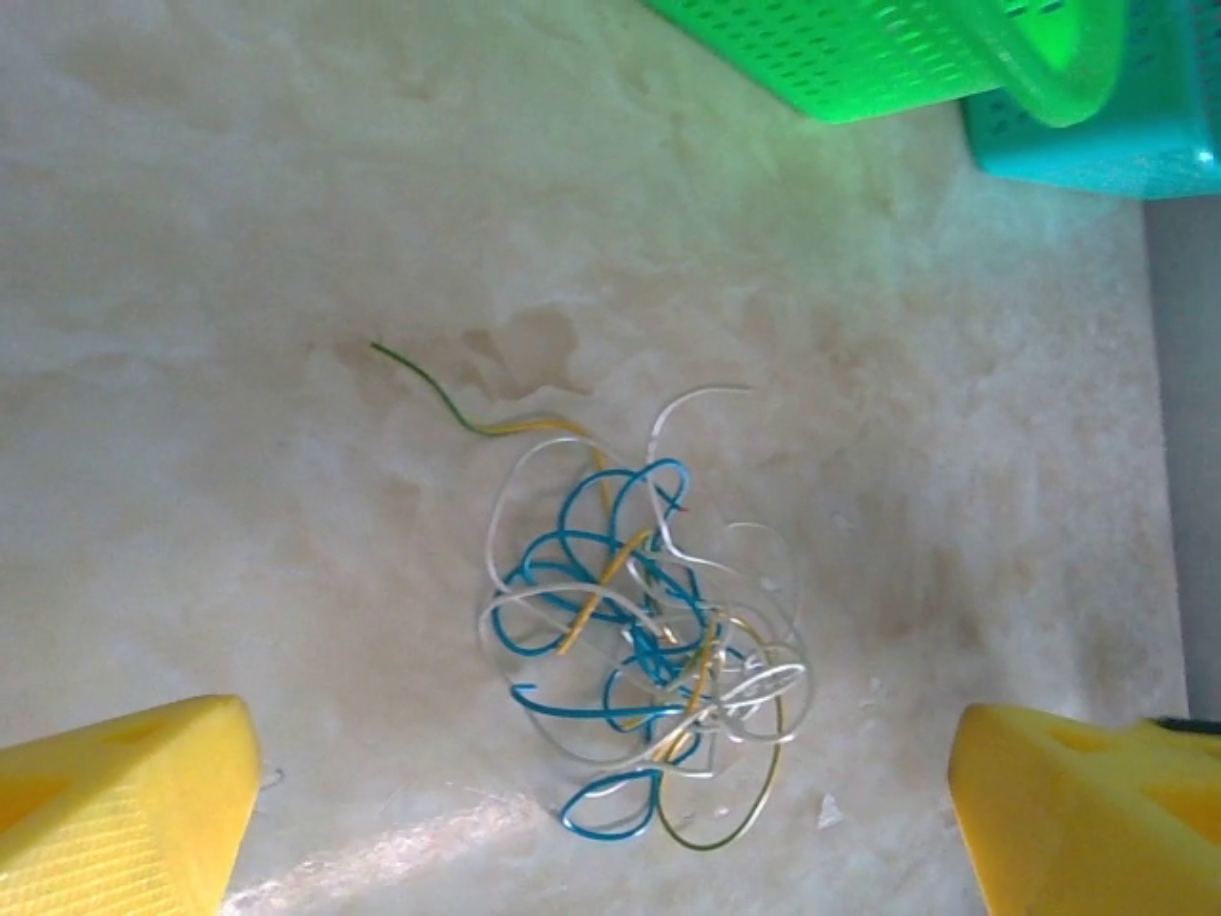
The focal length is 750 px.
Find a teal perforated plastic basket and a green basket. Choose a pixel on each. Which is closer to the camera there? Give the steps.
Teal perforated plastic basket: pixel (1147, 147), depth: about 33.2 cm
Green basket: pixel (842, 58), depth: about 25.3 cm
Comparison: 25.3 < 33.2
Answer: green basket
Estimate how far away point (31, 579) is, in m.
0.145
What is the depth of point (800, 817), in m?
0.282
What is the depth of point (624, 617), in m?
0.233
